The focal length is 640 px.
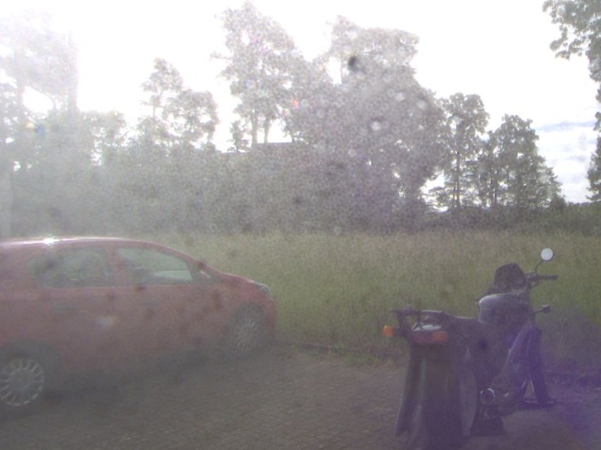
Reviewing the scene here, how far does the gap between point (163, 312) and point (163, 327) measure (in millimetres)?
147

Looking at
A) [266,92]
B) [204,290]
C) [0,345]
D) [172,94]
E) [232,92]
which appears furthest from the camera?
[172,94]

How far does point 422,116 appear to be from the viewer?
5232 centimetres

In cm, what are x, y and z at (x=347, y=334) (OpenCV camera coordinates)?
(60, 130, 796)

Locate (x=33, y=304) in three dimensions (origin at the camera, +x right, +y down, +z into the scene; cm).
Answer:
(-225, 66, 614)

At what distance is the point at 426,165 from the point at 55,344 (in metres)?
49.3

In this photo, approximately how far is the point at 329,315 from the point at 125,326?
2782 mm

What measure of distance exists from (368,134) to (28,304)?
5020 centimetres

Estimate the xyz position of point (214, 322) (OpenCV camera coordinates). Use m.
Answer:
(-0.92, 1.04, 7.49)

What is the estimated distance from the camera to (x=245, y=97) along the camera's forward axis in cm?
5558

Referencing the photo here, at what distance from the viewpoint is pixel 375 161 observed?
63.9 metres

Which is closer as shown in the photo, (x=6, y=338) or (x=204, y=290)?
(x=6, y=338)

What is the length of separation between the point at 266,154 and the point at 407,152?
15.4 metres

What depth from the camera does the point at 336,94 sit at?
5854cm

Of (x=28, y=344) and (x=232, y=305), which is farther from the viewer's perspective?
(x=232, y=305)

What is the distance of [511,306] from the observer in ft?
15.1

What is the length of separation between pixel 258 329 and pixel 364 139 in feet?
157

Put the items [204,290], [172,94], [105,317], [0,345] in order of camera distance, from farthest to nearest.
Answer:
[172,94] → [204,290] → [105,317] → [0,345]

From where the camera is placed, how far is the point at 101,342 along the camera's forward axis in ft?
21.5

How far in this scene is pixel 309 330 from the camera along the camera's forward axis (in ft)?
27.7

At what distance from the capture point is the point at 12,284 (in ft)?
20.0

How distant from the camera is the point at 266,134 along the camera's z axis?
58093 mm
